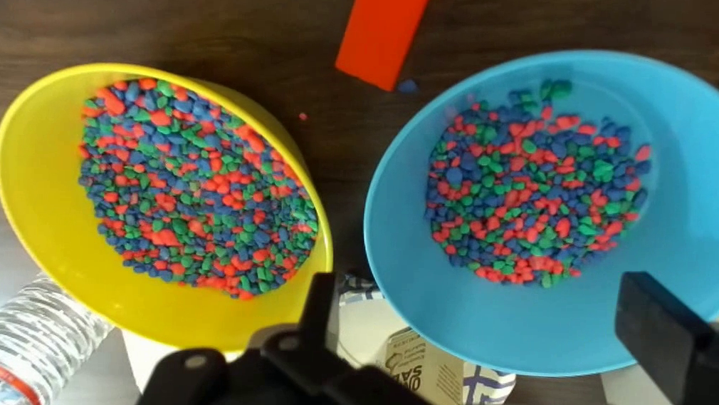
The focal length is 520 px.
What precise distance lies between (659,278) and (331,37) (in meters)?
0.208

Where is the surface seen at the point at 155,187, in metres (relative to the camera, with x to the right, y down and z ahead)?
(-0.122, -0.008, 0.320)

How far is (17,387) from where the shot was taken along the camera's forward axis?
311mm

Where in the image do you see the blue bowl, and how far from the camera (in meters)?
(702, 163), 0.224 meters

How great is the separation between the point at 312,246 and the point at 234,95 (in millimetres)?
91

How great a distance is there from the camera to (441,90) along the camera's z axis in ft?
0.908

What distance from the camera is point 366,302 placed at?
14.08 inches

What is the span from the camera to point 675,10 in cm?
23.2

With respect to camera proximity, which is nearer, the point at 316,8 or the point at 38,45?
the point at 316,8

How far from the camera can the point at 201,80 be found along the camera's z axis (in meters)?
0.282

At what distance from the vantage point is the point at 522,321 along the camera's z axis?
11.52 inches

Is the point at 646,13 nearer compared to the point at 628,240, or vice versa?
the point at 646,13

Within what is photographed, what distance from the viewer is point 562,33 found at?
24.8 cm

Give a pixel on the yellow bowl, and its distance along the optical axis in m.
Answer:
(44, 159), 0.290 m

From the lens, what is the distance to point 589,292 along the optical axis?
0.939 feet

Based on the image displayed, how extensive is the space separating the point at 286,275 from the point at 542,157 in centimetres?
16.3

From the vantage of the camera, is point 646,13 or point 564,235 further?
point 564,235

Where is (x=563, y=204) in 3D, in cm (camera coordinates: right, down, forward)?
(10.8, 0.1, 27.3)

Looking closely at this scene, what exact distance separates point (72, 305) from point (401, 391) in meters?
0.342
